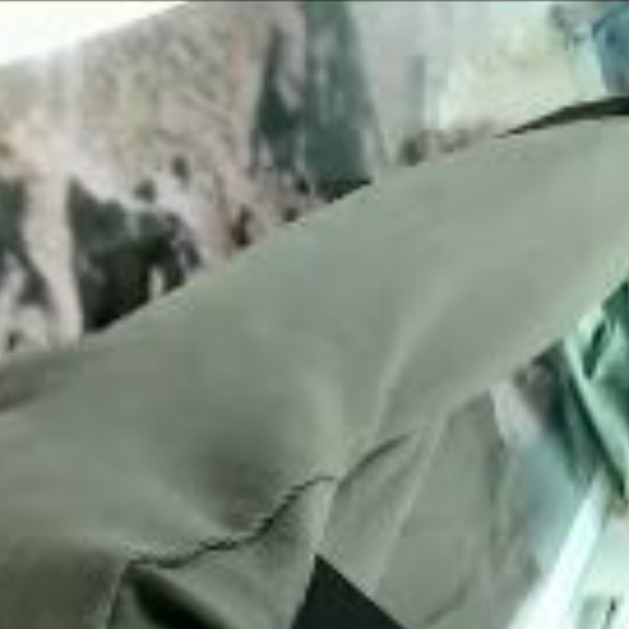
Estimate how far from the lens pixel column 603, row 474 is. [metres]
0.981 metres
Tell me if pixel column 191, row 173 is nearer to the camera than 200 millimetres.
no
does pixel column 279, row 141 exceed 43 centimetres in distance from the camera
yes
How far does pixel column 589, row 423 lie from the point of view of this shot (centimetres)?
96.4 centimetres
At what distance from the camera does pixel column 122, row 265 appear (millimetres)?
453 millimetres
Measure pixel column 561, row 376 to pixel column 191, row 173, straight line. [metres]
0.504 metres
